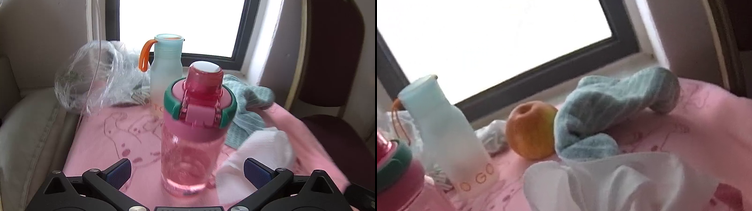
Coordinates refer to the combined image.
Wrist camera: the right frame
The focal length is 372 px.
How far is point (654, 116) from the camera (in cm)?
43.7
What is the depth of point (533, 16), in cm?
62.1
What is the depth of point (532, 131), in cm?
44.4
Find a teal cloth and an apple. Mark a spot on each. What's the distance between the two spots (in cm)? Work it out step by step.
Teal cloth: pixel (608, 115), depth ≈ 40.2 cm
Apple: pixel (533, 132), depth ≈ 44.4 cm
Offset in the image plane ≈ 8.6 cm
Depth offset = 44.4 - 40.2 = 4.2 cm
Straight-line distance = sqrt(offset in the image plane^2 + depth offset^2) = sqrt(8.6^2 + 4.2^2) = 9.6 cm
